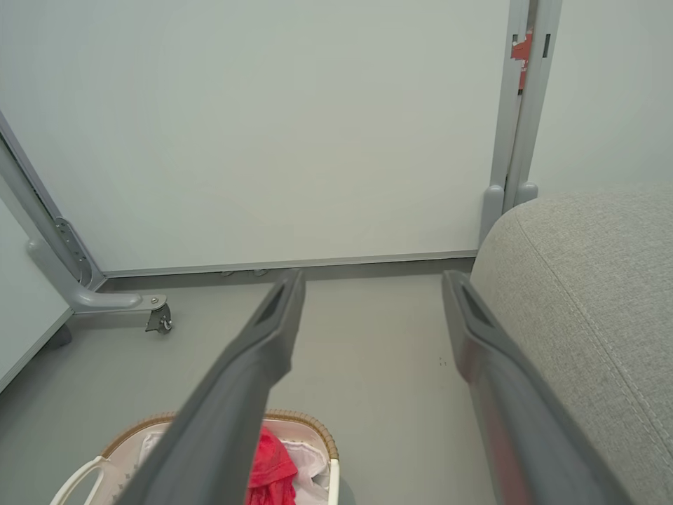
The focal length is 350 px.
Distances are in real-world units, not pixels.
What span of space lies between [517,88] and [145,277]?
101.6cm

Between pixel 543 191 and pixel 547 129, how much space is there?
5.07 inches

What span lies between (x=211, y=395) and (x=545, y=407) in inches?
2.56

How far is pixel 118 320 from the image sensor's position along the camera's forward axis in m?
0.858

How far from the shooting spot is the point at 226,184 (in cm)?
73.1

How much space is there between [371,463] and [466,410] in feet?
0.567

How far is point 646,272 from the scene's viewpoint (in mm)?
268

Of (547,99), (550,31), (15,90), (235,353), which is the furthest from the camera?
(15,90)

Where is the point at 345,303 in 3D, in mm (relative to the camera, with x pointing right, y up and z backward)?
(21, -117, -790)

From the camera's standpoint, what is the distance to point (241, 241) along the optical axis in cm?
80.7

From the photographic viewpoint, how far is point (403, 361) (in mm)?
642

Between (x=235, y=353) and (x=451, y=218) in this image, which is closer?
(x=235, y=353)

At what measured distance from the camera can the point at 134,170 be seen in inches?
28.75

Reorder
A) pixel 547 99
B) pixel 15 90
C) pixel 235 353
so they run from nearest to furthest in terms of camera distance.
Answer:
pixel 235 353 → pixel 547 99 → pixel 15 90

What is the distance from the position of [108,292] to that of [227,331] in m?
0.394

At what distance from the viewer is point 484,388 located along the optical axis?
0.076 meters

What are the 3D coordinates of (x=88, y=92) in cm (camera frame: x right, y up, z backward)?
(-45.8, 29.5, -64.8)

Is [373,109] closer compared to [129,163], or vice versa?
[373,109]

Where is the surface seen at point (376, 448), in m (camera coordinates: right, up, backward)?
(0.061, -0.300, -0.522)

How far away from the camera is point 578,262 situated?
308 mm

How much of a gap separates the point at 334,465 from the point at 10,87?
86.0 cm

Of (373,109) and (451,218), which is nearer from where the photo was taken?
(373,109)

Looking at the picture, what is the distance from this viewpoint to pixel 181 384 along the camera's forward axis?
67.8 cm
